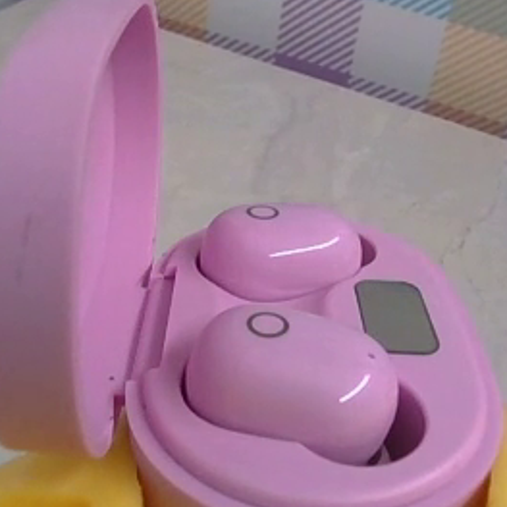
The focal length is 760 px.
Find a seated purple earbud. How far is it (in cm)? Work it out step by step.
Location: (290, 374)
Edges: (194, 348), (395, 409)
Size in the image = sqrt((395 - 194)^2 + (409 - 348)^2) = 210 px
Actual size: about 2.0 cm
Depth = focal length * actual size / size in the image = 760 * 2.0 / 210 = 7.2 cm
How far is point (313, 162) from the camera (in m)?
0.645
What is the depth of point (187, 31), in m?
0.879
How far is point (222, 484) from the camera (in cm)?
6.5
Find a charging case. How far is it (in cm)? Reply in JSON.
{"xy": [58, 191], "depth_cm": 5.5}
